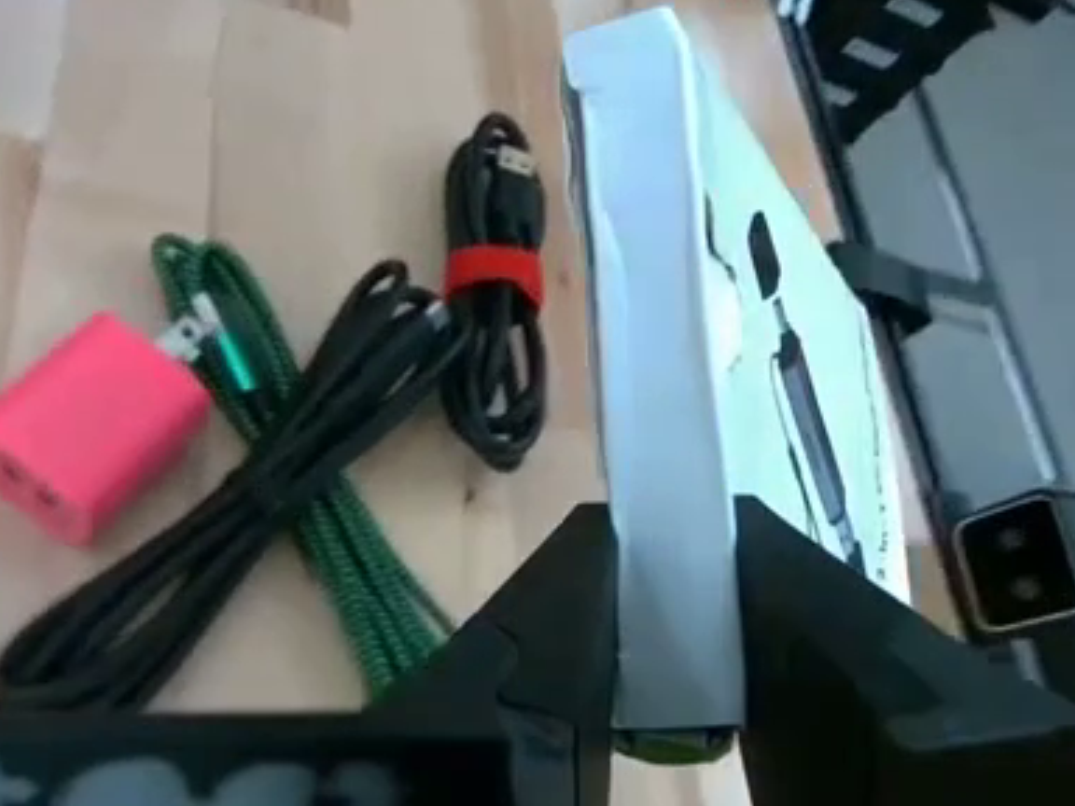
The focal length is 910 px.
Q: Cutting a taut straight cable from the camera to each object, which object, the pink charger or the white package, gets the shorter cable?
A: the white package
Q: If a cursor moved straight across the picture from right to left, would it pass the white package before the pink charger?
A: yes
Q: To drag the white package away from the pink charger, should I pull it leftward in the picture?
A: no
